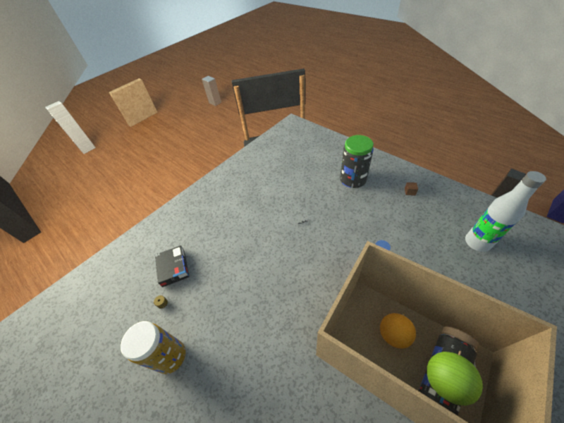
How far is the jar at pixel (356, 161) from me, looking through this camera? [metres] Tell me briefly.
It's roughly 0.757 metres from the lens.
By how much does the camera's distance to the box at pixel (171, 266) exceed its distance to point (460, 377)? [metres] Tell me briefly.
Around 0.294 metres deeper.
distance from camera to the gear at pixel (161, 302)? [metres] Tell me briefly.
I'd estimate 0.642 metres.
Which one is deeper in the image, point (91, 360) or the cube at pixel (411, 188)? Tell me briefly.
The cube at pixel (411, 188), it's more distant.
